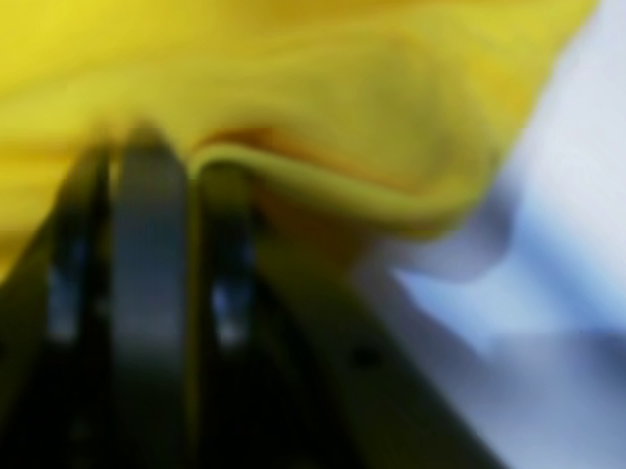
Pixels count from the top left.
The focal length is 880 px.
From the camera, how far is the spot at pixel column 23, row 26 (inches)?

5.7in

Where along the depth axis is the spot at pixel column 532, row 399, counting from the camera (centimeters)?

16.4cm

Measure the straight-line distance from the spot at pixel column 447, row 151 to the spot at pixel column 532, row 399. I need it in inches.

2.0in

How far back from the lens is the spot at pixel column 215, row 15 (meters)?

0.142m

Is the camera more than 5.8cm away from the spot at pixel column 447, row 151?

yes

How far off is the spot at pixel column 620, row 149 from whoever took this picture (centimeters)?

15.5cm

